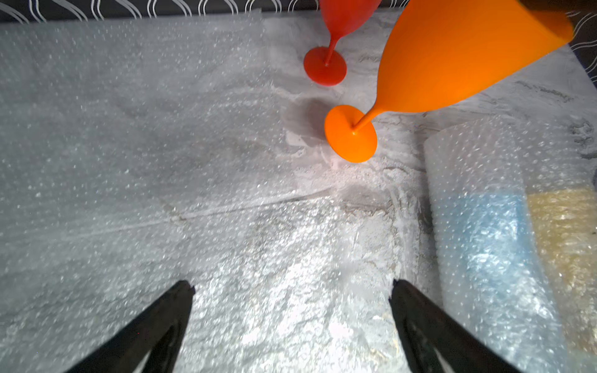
* **required vertical end effector shift to the stem at x=334, y=39, wrist frame:** Up by 119mm
* **TCP aim correction toward the bubble-wrap sheet at x=498, y=297:** Right by 211mm, down by 113mm
* **the stem at x=334, y=39 left/right of gripper:** Right
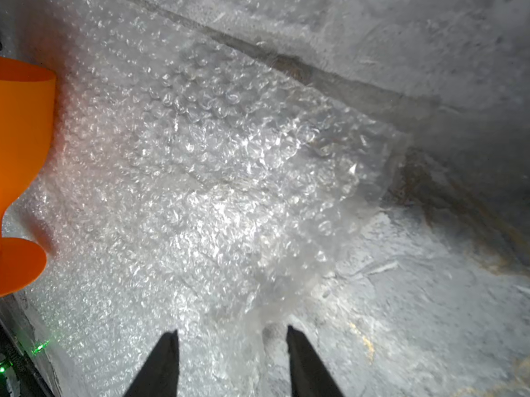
* **required vertical end effector shift to the bubble wrap sheet at x=210, y=175, wrist frame:** Up by 14mm
* **the bubble wrap sheet at x=210, y=175 left/right of gripper:** Left
